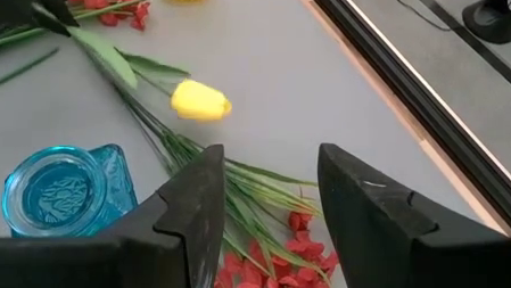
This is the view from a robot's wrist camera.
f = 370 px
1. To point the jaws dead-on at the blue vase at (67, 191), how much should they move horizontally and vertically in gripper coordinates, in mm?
The gripper should go 93 millimeters to the left and 48 millimeters down.
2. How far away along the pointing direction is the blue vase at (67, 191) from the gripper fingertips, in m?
About 0.055 meters.
